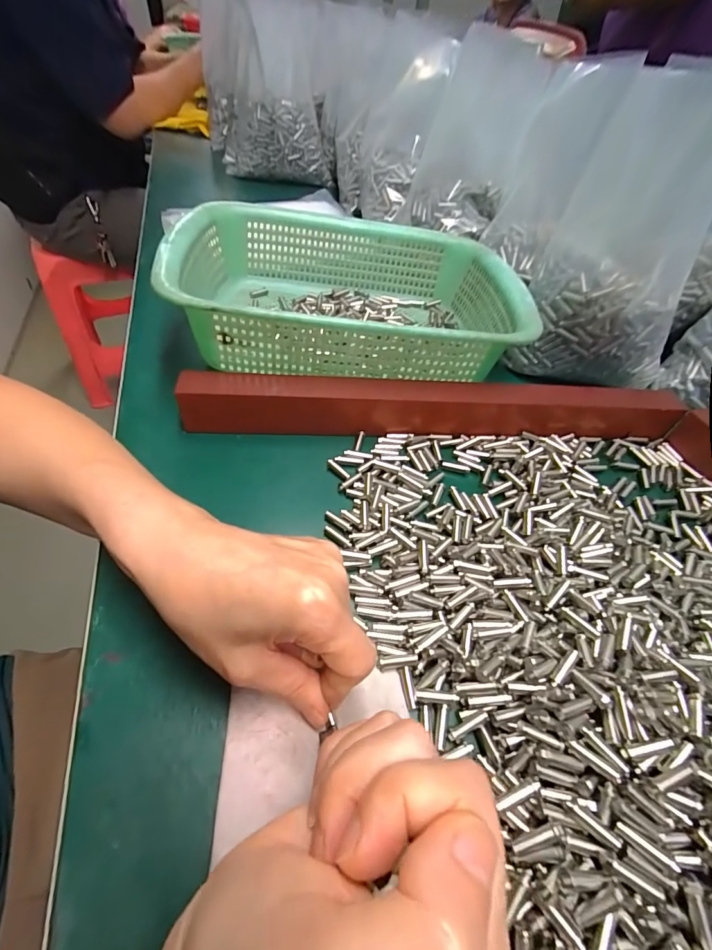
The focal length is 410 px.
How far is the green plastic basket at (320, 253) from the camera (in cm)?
37.6
